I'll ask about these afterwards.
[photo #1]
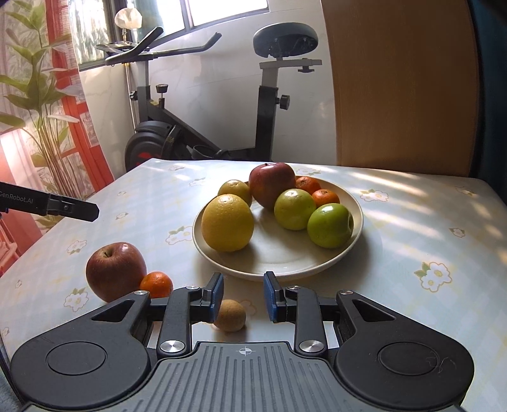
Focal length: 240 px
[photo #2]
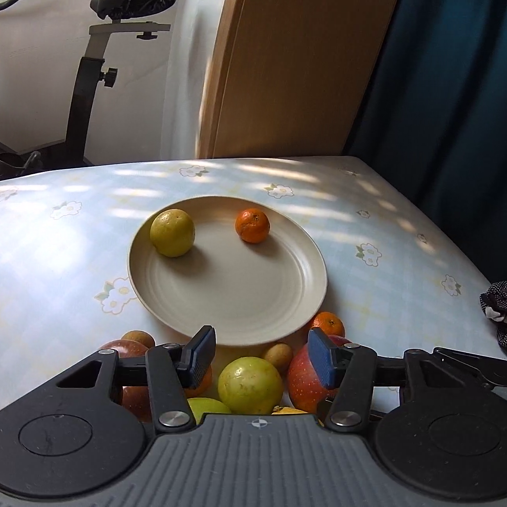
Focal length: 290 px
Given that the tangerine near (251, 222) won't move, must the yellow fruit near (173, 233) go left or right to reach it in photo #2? Right
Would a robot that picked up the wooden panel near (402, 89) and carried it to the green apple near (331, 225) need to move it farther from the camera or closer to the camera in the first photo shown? Closer
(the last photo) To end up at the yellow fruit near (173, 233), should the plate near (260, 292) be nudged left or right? Left
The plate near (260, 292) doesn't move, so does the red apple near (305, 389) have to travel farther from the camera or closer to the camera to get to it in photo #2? Farther
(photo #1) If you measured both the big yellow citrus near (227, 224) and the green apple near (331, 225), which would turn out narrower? The green apple
